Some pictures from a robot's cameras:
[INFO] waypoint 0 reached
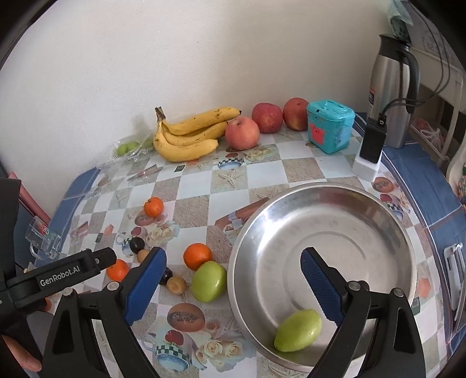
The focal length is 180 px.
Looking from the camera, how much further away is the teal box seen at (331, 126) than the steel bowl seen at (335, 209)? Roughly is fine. Something like 34 mm.
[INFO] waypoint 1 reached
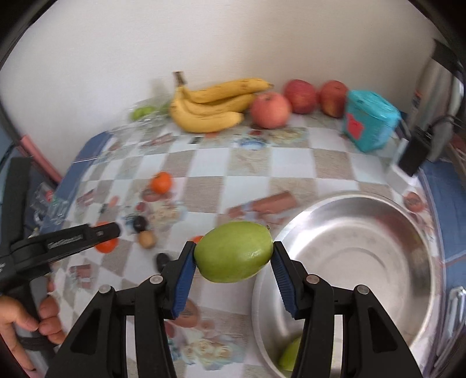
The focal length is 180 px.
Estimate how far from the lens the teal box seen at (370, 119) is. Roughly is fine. Roughly 181 mm.
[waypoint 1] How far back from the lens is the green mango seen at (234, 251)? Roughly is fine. I'd say 99 mm.
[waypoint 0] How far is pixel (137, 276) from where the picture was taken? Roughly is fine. About 75 mm.
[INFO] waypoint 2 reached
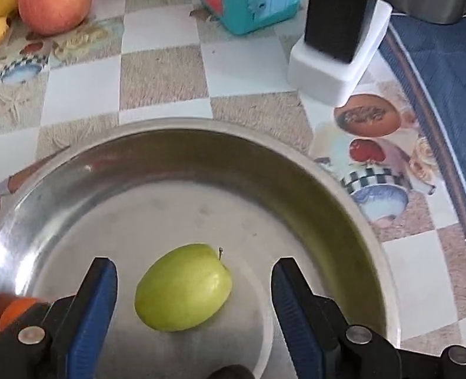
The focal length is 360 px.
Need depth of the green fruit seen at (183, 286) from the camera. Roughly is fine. Depth: 165 mm.
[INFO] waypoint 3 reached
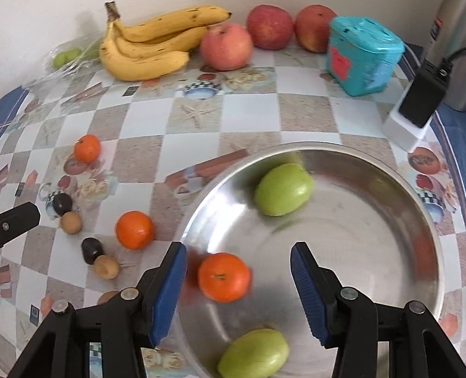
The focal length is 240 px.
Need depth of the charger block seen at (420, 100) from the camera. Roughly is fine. Maybe 179 mm.
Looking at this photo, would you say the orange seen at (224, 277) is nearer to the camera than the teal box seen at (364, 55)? yes
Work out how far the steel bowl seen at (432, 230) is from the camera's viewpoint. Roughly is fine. It's about 154 mm away.
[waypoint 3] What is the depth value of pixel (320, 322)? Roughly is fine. I'd say 69 mm.
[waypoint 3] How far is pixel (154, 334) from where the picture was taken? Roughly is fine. Estimated at 64 mm.
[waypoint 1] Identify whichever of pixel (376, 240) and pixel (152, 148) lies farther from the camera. The farther one is pixel (152, 148).
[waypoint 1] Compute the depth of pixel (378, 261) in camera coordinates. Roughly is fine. Maybe 151 mm.
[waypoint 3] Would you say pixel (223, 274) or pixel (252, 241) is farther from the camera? pixel (252, 241)
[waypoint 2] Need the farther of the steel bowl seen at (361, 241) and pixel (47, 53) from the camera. Pixel (47, 53) is further.
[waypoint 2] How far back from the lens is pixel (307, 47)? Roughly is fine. Roughly 234 mm from the viewpoint.
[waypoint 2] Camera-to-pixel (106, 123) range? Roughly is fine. 242 mm, roughly.
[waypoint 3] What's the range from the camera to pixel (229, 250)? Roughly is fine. Around 203 mm.
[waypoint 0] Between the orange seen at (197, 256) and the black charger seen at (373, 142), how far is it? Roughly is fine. 304 mm
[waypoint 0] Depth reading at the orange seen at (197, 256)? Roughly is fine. 201 mm from the camera.
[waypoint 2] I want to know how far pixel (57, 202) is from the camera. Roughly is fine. Roughly 199 mm.
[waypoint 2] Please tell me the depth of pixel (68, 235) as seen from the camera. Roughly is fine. The camera is 205 mm from pixel (68, 235).
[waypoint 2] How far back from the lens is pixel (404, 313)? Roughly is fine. Approximately 185 mm.
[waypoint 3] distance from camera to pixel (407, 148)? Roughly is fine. Around 222 mm.
